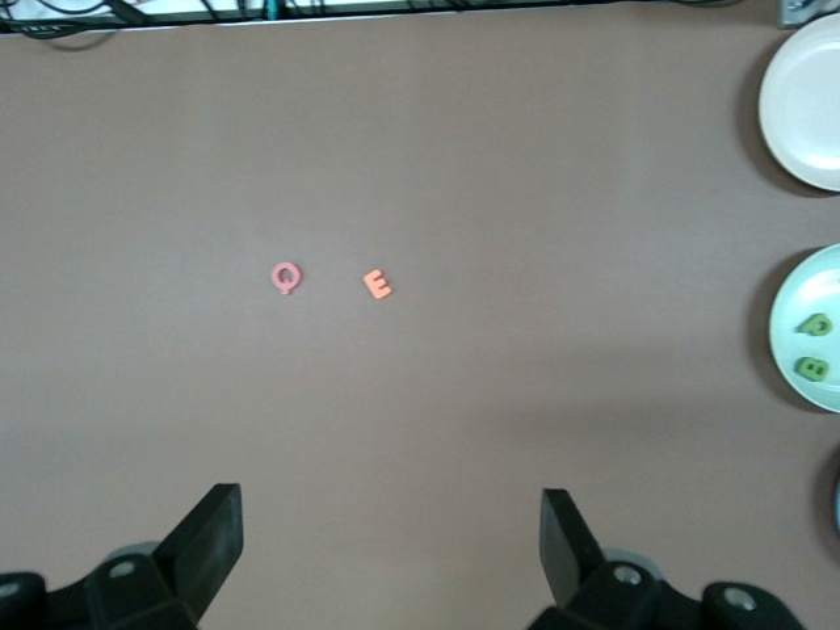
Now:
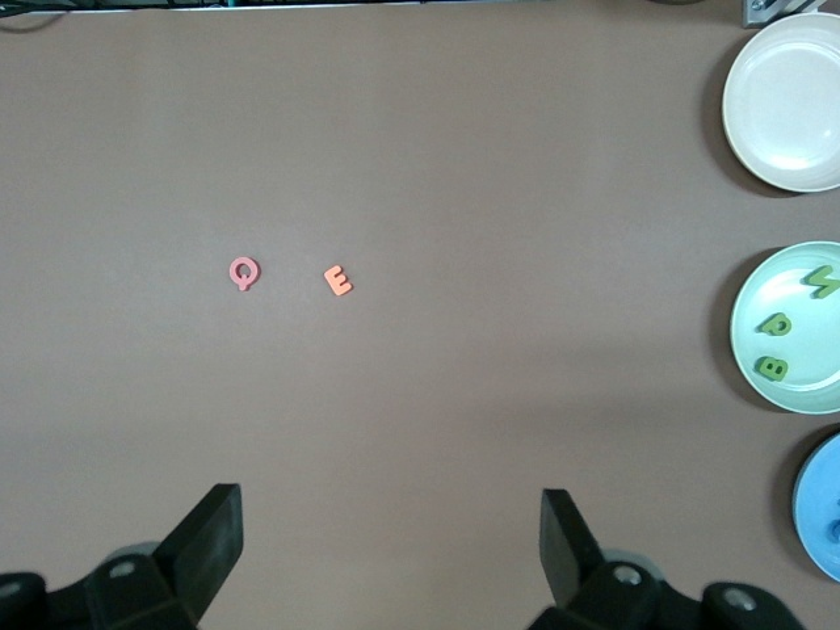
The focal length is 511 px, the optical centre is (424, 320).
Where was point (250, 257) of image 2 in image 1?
[292, 262]
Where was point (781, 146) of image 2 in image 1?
[820, 146]
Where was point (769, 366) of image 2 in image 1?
[810, 367]
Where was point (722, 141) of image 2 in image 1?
[759, 141]
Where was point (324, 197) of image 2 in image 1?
[364, 203]
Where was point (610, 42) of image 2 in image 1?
[645, 46]
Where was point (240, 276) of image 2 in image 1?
[283, 281]
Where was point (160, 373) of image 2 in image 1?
[205, 375]
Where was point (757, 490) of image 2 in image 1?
[799, 491]
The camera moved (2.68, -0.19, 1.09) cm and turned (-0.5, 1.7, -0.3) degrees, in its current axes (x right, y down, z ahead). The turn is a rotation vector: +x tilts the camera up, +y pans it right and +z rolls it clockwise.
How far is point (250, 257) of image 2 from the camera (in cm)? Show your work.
Match in image 1: (292, 262)
Lens distortion: small
Without the rotation = (292, 262) rotated by (0.5, -1.7, 0.3) degrees = (276, 256)
Disparity in x = 276 - 250 = 26 px
Pixels from centre = 276 - 424 = -148 px
Depth = (focal length * move right - pixels from centre * move ahead) / disparity = (511 * 2.68 - (-148) * 1.09) / 26 = (1369.48 - (-161.32)) / 26 = 1530.8 / 26 = 58.9 cm
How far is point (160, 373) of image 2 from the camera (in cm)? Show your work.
Match in image 1: (205, 375)
Lens distortion: small
Without the rotation = (205, 375) rotated by (0.5, -1.7, 0.3) degrees = (187, 370)
Disparity in x = 187 - 160 = 27 px
Pixels from centre = 187 - 424 = -237 px
Depth = (focal length * move right - pixels from centre * move ahead) / disparity = (511 * 2.68 - (-237) * 1.09) / 27 = (1369.48 - (-258.33)) / 27 = 1627.81 / 27 = 60.3 cm
